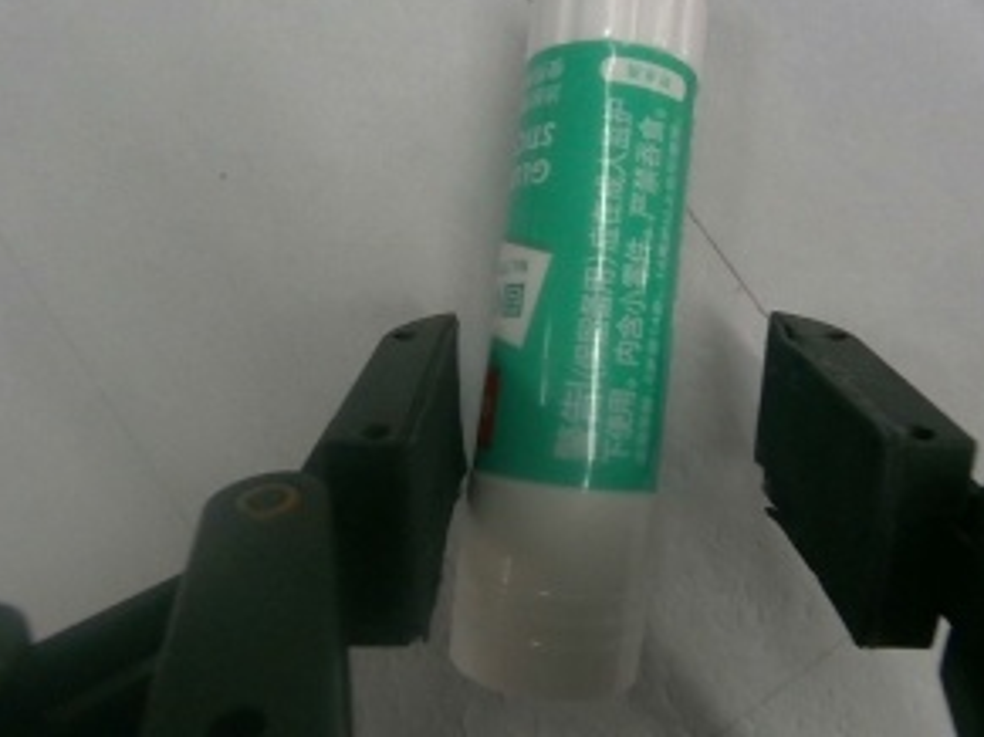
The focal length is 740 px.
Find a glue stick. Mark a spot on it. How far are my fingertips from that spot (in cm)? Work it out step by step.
Where the fingertips would meet: pixel (604, 373), depth ≈ 11.2 cm
Glue stick: pixel (549, 593), depth ≈ 9.0 cm
Forward = object depth − fingertip depth = 9.0 − 11.2 = -2.2 cm
Right of the fingertips ≈ -0.8 cm
Down from the fingertips ≈ 2.6 cm
Distance = √(forward² + right² + down²) = √((-2.2)² + (-0.8)² + 2.6²) = 3.5 cm
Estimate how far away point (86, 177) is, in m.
0.12
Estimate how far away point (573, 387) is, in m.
0.09
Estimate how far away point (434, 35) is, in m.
0.12
